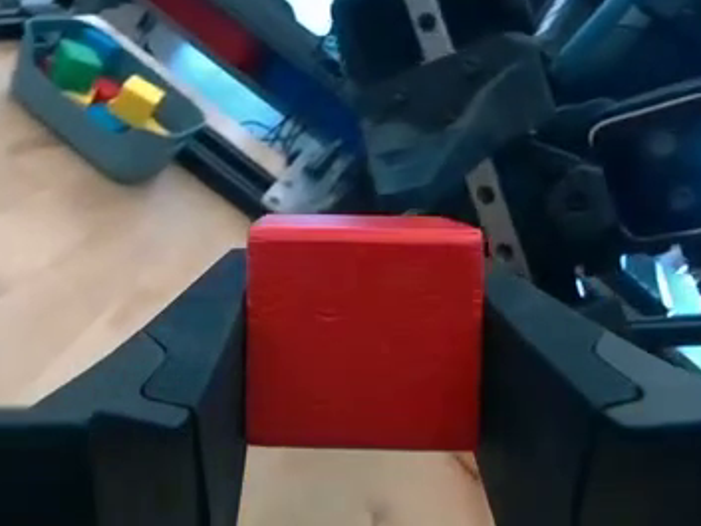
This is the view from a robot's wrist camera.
I need the red block at [364, 282] at the green block at [76, 60]. Do I move it left or right in the picture? left
In the image, to move the yellow cube at [138, 100] to the red block at [364, 282], is the direction down or up? down
To place the red block at [364, 282] at the yellow cube at [138, 100], which direction across the image would it travel, left or right? left
relative to the green block at [76, 60], is the red block at [364, 282] down or up in the photo down
Is the red block at [364, 282] under 5 cm wide? yep
To get the red block at [364, 282] over to the green block at [76, 60], would it have to move closer to the camera or farther from the camera? farther
